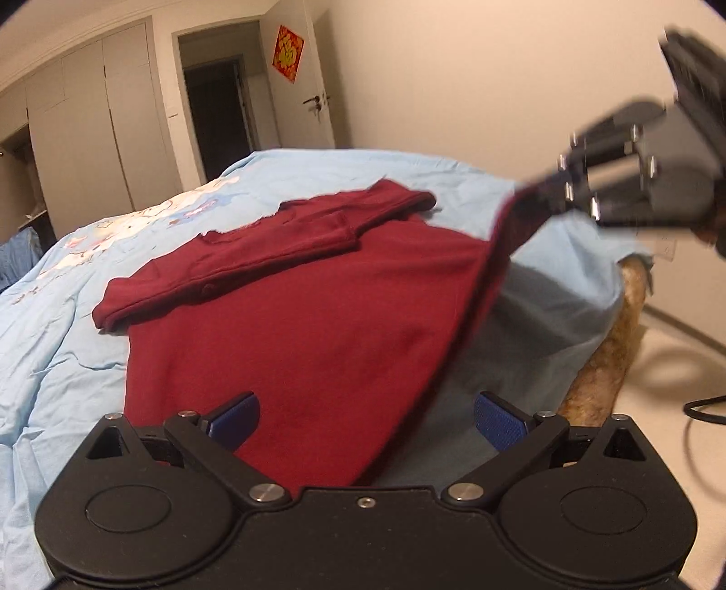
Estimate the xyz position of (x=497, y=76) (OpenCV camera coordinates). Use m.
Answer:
(0.640, -1.164, 1.287)

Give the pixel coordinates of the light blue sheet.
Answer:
[55, 345]

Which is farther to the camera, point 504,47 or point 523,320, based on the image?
point 504,47

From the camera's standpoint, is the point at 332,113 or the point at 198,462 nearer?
the point at 198,462

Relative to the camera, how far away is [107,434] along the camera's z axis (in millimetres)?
71

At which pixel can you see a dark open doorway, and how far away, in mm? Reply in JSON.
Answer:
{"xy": [218, 118], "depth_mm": 3634}

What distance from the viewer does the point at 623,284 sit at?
0.243 m

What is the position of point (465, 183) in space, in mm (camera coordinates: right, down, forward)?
(182, -241, 585)

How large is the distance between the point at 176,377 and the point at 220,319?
7.7cm

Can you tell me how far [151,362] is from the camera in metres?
0.237

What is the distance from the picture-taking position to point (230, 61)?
3191 mm

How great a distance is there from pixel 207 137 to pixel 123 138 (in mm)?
1798

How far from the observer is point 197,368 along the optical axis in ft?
0.753

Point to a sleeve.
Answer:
(272,245)

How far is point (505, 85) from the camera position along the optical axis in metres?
1.283

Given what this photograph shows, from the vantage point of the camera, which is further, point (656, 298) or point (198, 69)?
point (198, 69)

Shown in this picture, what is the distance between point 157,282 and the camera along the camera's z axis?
37.6cm

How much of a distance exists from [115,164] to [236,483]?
317.7 centimetres

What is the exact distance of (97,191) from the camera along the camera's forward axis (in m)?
2.064

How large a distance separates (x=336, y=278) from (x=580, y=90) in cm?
144.9
